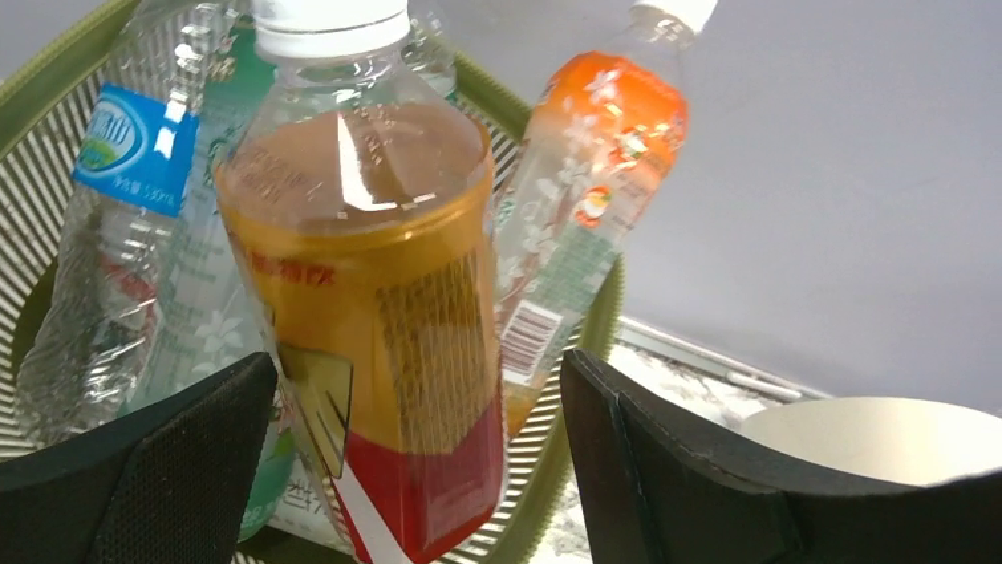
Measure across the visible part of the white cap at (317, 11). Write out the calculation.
Actual size ≈ 3.1 cm
Opposite edges: (254, 11), (406, 11)
Apparent size = 406 - 254 = 152 px
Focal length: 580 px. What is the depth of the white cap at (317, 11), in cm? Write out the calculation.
Distance from the camera = focal length · actual size / apparent size = 580 · 3.1 / 152 = 11.8 cm
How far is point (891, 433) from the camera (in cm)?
47.2
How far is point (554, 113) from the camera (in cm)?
23.0
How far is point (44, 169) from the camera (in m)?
0.222
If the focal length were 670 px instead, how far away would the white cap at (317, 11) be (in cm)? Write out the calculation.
Distance from the camera = focal length · actual size / apparent size = 670 · 3.1 / 152 = 13.7 cm
